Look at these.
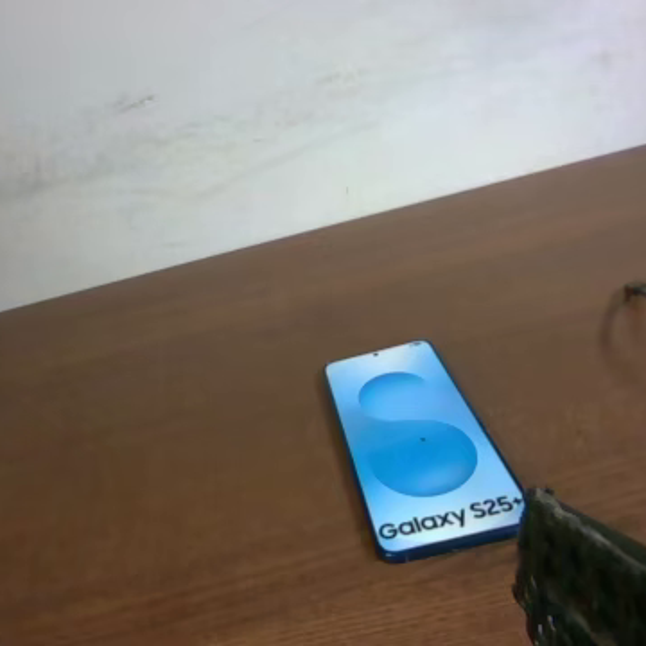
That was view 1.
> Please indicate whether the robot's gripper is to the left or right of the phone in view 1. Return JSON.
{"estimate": "left"}
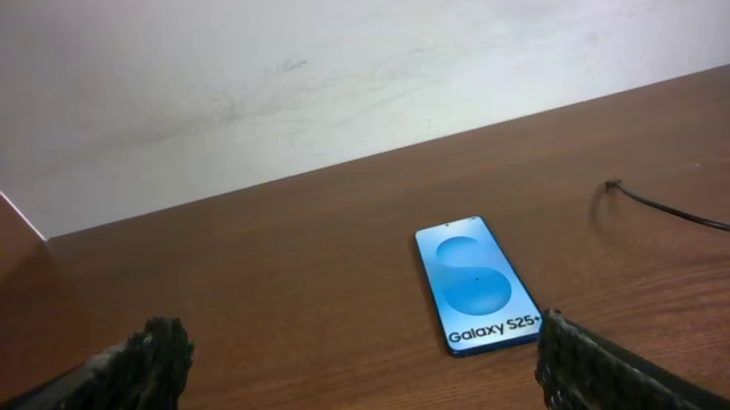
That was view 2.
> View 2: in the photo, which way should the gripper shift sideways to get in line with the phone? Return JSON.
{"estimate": "right"}
